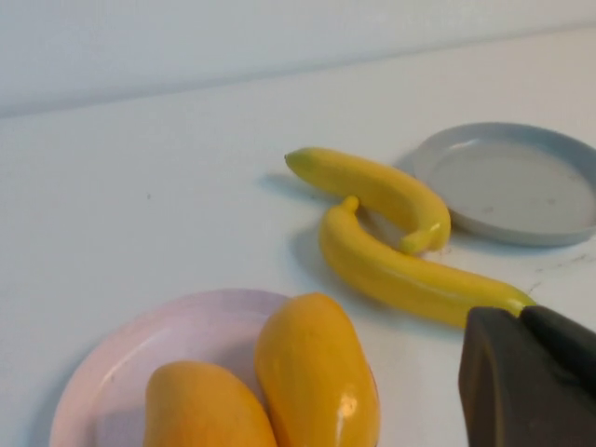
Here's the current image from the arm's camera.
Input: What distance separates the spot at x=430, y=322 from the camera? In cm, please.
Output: 40cm, roughly.
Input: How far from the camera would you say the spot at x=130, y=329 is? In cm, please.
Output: The depth is 37cm.
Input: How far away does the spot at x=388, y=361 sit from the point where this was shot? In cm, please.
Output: About 37cm.
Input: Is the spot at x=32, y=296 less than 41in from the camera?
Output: yes
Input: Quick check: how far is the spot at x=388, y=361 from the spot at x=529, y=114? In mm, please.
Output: They're about 422mm apart.
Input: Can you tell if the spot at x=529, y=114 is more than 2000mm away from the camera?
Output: no
